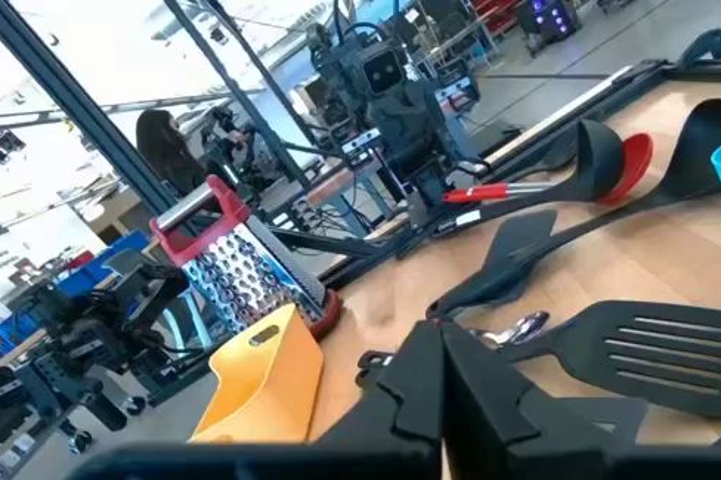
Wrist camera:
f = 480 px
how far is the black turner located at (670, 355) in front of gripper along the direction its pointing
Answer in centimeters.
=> About 15.1 centimeters.
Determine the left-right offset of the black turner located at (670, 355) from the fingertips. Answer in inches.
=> Right: 6.0 inches.
